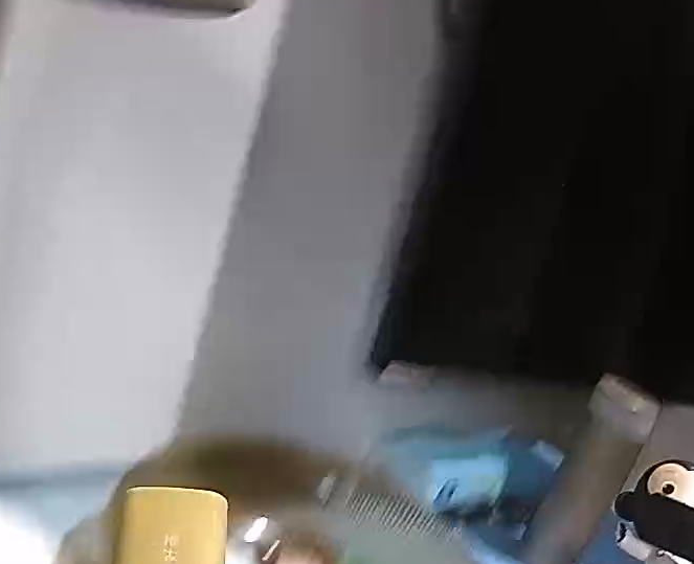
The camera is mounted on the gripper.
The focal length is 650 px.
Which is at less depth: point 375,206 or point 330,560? Point 330,560
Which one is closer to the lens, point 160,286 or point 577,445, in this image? Point 160,286
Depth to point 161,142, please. 0.427 meters
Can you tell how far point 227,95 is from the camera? 0.448 meters
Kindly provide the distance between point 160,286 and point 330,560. 0.256 meters
